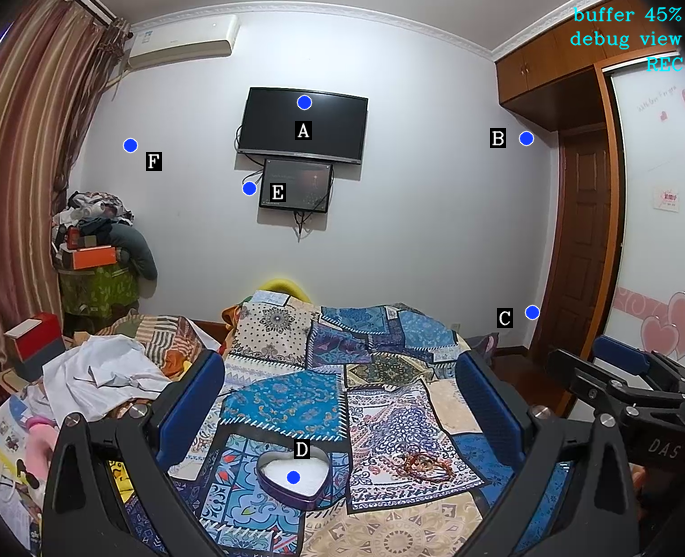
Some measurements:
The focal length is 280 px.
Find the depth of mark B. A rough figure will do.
Approx. 1.7 m.
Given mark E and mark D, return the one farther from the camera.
Mark E.
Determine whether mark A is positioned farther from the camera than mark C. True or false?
False.
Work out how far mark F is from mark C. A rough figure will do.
Approx. 3.5 m.
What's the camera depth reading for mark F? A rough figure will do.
Approx. 1.3 m.
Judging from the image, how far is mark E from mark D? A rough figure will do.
Approx. 1.6 m.
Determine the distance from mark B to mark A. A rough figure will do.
Approx. 1.8 m.
